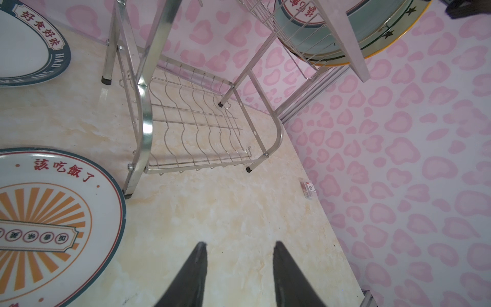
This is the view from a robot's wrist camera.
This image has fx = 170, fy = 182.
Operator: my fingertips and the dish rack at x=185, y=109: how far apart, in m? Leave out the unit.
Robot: 0.414
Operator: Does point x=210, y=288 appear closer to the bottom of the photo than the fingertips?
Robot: Yes.
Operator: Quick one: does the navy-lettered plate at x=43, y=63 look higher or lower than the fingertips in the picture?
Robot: Higher.
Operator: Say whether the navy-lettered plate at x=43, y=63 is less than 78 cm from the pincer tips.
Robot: Yes.
